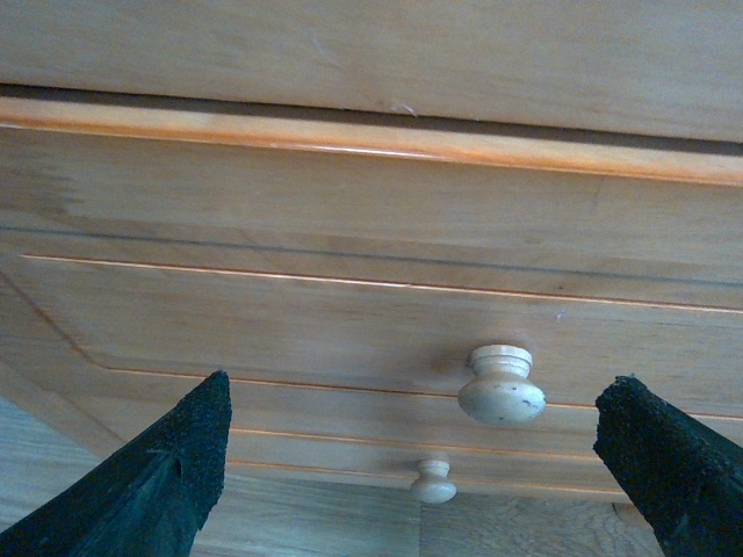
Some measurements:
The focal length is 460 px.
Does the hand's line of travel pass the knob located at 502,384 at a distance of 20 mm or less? no
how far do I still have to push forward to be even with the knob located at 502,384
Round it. 2 cm more.
